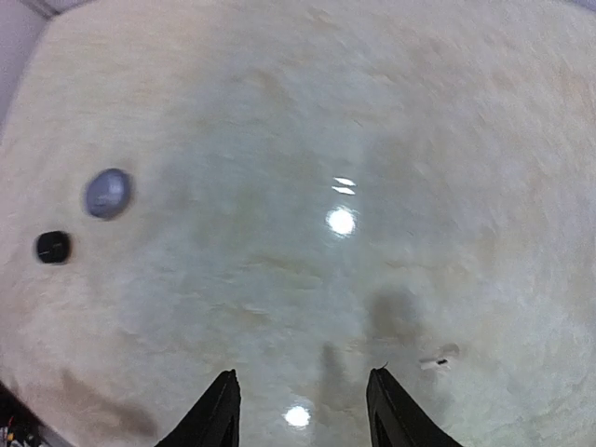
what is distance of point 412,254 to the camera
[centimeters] 24.6
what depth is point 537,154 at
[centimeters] 23.4
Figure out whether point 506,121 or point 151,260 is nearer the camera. point 506,121
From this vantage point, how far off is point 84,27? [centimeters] 39.3
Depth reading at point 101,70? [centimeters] 35.6
